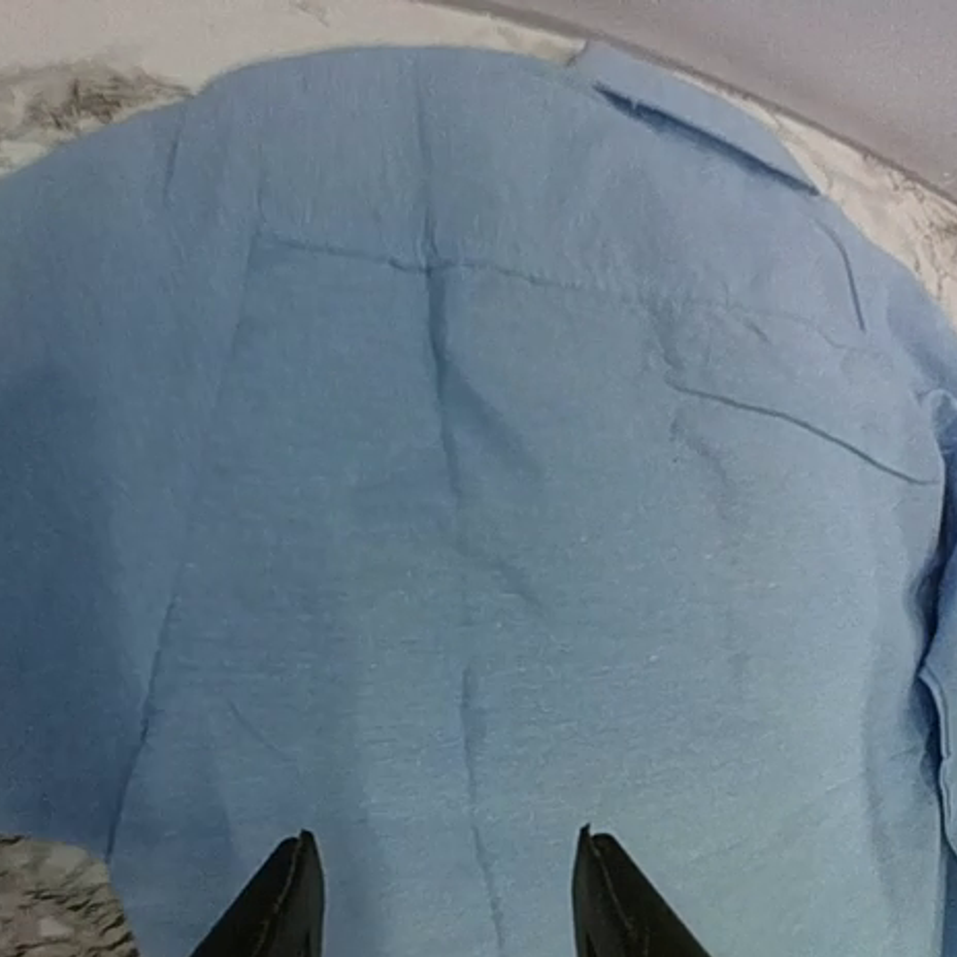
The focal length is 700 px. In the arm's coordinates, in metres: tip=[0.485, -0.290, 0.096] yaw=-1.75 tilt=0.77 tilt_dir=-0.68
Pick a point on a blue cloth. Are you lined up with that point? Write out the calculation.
Blue cloth: at (425, 458)
Going straight down, the gripper lands at: (315, 785)
Offset right in the picture ≈ 0.031 m
Offset up in the picture ≈ 0.088 m
Picture right, in the arm's axes = (cos(yaw), sin(yaw)) = (cos(-1.75), sin(-1.75)) = (-0.178, -0.984)
Picture up, in the arm's axes = (-sin(yaw), cos(yaw)) = (0.984, -0.178)
Move = offset right × picture right + offset up × picture up = 0.031 × (-0.178, -0.984) + 0.088 × (0.984, -0.178) = (0.081, -0.046) m
Goal = tip + move = (0.485, -0.290) + (0.081, -0.046) = (0.566, -0.336) m
Distance to move = √(0.081² + (-0.046)²) = 0.093 m
Lined up (within 0.02 m)? 0.093 ≥ 0.02, so no
